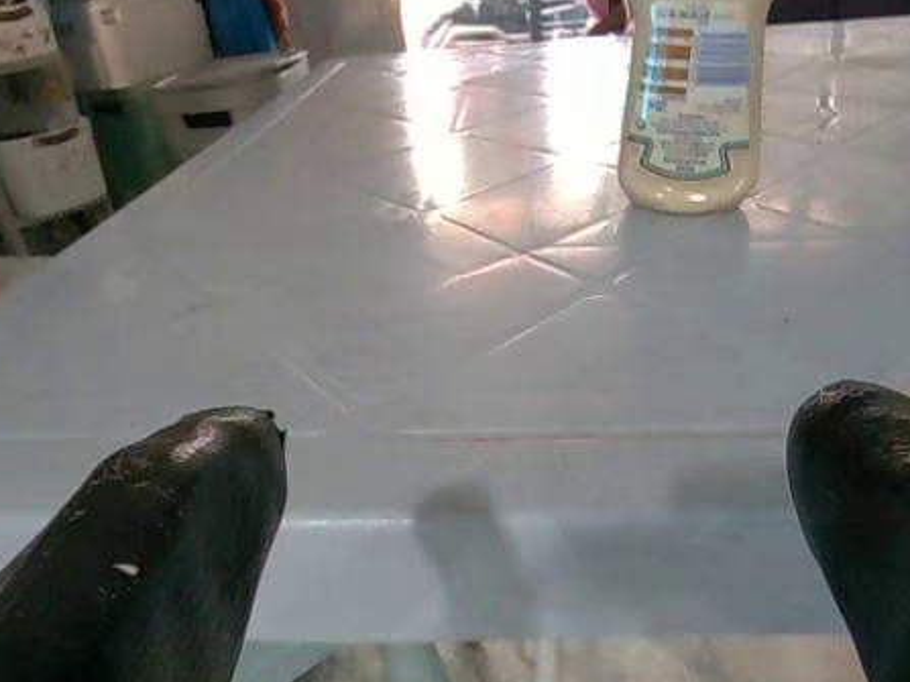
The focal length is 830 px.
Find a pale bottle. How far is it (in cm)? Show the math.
Position in the image: (697, 64)
Edges: (630, 63), (762, 66)
Apparent size = sqrt((762 - 630)^2 + (66 - 63)^2) = 132 px
True size: about 5.2 cm
Distance = focal length * true size / apparent size = 830 * 5.2 / 132 = 32.7 cm
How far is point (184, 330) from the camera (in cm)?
29.0
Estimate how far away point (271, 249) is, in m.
0.36
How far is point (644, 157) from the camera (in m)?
0.35
